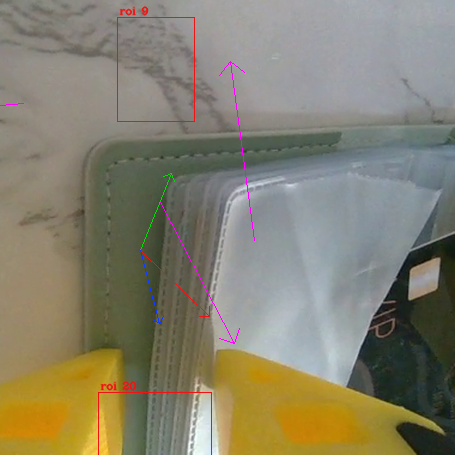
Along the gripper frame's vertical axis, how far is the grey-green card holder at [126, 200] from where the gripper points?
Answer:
It's 3.6 centimetres up.
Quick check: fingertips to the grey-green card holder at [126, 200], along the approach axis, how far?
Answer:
Close to 0.6 centimetres.
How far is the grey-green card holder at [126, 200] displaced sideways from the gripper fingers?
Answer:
My estimate is 0.8 centimetres left.
